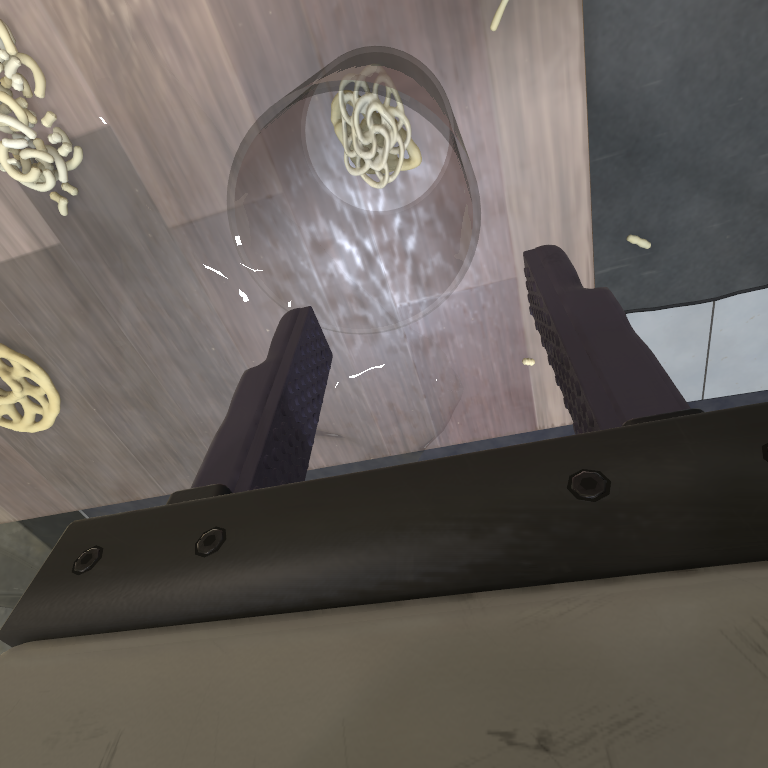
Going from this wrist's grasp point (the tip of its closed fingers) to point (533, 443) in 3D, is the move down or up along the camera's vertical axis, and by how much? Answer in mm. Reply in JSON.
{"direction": "down", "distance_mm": 32}

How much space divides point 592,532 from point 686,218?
1028mm

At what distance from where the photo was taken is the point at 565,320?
0.348ft

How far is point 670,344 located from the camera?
1.045 m

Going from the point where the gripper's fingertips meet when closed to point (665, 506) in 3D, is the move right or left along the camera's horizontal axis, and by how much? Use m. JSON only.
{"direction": "right", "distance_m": 0.019}

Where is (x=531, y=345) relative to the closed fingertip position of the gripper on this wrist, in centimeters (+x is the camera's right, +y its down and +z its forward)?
(11.5, -0.9, 26.7)

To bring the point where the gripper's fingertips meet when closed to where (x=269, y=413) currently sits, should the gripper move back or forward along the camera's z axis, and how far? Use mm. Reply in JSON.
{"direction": "back", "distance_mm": 39}

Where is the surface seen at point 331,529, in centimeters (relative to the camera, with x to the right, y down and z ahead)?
(-0.7, 1.9, 6.4)

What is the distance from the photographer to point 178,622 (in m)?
0.061

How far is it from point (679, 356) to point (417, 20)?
1.009 m

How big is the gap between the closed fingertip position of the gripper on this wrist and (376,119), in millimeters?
204

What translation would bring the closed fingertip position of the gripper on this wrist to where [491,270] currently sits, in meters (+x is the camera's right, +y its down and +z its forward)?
(0.072, -0.064, 0.226)

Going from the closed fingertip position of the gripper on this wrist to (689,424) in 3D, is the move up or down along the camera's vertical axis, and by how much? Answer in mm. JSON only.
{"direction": "down", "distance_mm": 29}

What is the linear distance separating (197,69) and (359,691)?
361 millimetres

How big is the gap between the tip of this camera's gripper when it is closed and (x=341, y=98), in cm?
19.5

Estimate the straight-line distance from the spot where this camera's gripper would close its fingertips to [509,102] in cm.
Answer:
22.9

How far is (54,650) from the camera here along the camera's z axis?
2.41 inches

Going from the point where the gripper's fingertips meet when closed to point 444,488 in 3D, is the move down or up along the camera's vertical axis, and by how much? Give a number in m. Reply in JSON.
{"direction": "down", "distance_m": 0.037}

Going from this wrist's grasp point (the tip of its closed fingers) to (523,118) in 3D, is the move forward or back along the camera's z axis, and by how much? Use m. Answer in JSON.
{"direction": "forward", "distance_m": 0.162}

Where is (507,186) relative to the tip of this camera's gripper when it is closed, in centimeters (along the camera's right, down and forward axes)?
(7.4, -11.3, 18.8)
